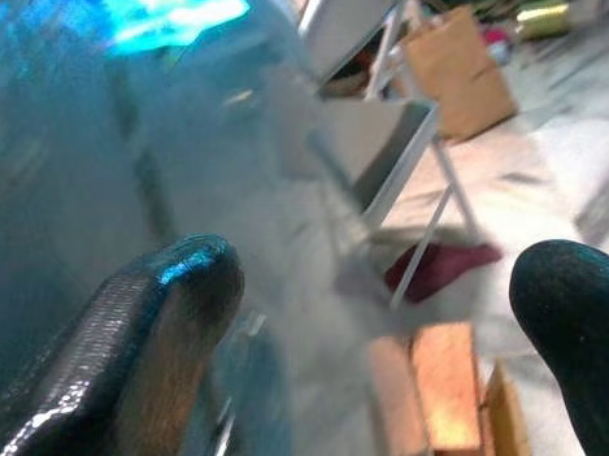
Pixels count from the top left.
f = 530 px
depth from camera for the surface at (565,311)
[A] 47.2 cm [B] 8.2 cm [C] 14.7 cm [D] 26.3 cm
[B] 8.2 cm
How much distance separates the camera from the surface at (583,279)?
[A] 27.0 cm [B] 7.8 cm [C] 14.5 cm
[B] 7.8 cm
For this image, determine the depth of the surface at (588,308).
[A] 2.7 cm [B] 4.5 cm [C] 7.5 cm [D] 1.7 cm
[C] 7.5 cm
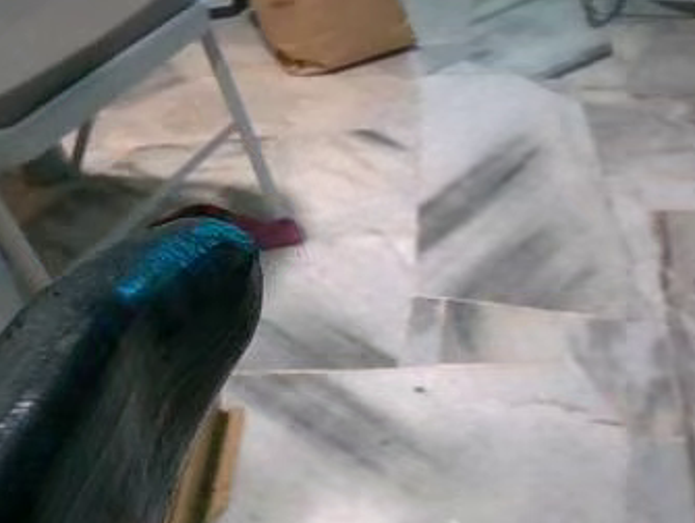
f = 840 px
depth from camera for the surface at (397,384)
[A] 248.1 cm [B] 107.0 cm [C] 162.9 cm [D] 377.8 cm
[B] 107.0 cm
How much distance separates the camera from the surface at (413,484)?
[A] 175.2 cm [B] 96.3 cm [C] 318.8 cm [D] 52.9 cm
[B] 96.3 cm
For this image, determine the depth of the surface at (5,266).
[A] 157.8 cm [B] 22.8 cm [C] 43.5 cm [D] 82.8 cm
[D] 82.8 cm
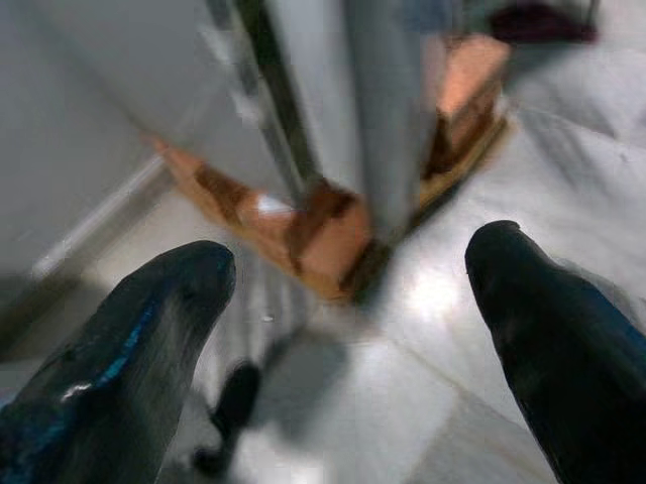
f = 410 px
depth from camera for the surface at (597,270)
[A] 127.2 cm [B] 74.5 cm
[B] 74.5 cm
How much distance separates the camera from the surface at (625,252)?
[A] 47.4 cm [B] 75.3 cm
[B] 75.3 cm
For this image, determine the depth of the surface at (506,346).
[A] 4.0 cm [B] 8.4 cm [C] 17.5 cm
[B] 8.4 cm
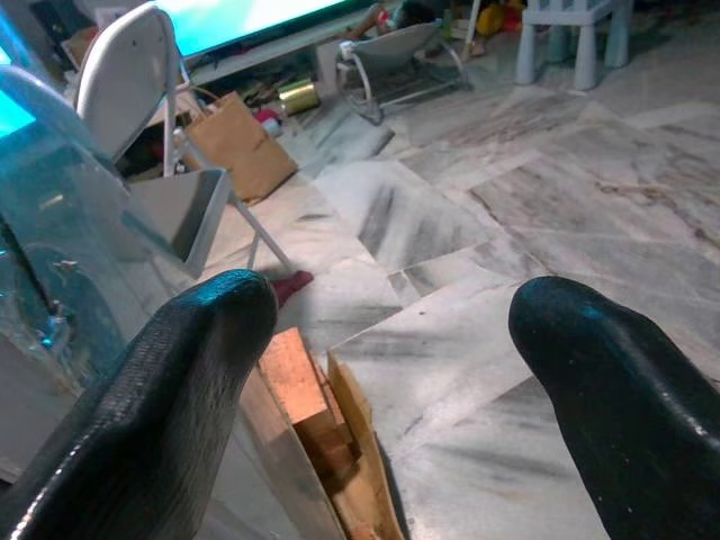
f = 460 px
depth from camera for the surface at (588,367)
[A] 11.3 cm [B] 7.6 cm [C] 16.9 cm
[B] 7.6 cm
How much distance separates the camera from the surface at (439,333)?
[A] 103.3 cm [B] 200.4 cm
[A] 103.3 cm
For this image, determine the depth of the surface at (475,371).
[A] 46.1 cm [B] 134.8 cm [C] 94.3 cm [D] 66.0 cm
[C] 94.3 cm
